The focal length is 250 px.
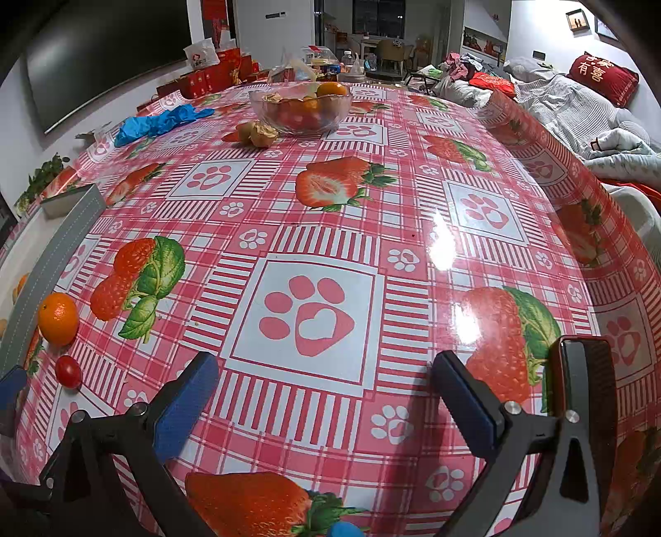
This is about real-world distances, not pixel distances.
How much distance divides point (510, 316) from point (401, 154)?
192 millimetres

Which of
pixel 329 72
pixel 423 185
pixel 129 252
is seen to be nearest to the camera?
pixel 129 252

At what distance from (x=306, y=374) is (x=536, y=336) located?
0.140 meters

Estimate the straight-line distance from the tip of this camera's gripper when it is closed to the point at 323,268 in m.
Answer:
0.047

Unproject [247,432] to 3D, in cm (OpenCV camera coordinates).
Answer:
(-3.3, 6.6, 9.4)

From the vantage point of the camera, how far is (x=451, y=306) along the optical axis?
0.425 feet

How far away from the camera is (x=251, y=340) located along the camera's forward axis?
0.120m

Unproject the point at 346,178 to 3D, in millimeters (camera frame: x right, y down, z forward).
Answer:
(19, -87, 200)

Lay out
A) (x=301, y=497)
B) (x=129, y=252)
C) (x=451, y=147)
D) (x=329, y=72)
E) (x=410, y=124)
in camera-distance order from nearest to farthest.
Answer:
(x=301, y=497), (x=129, y=252), (x=451, y=147), (x=410, y=124), (x=329, y=72)

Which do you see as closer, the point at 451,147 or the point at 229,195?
the point at 229,195

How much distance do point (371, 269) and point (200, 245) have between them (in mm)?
115

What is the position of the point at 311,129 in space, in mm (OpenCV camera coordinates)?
(-14, -175, 251)

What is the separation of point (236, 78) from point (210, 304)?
2767 mm

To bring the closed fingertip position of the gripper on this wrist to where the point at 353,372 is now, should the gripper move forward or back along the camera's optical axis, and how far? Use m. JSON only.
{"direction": "back", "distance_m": 0.018}

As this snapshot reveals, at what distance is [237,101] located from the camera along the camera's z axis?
40.5 cm

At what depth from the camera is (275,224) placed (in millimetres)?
169

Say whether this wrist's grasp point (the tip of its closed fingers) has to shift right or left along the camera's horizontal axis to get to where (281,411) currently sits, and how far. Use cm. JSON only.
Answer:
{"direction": "left", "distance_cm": 2.0}

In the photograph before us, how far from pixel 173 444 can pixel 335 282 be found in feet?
0.366

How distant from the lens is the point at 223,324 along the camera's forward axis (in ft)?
0.412

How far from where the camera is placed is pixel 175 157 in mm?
254

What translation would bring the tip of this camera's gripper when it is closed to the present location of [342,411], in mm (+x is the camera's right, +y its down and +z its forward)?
(7, 20, -29)

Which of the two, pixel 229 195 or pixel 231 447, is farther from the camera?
pixel 229 195

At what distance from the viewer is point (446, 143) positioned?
0.262m

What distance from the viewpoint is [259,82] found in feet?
2.163

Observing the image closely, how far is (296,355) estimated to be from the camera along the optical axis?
0.116 m

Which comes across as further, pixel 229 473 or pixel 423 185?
pixel 423 185

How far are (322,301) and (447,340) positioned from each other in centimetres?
6.9
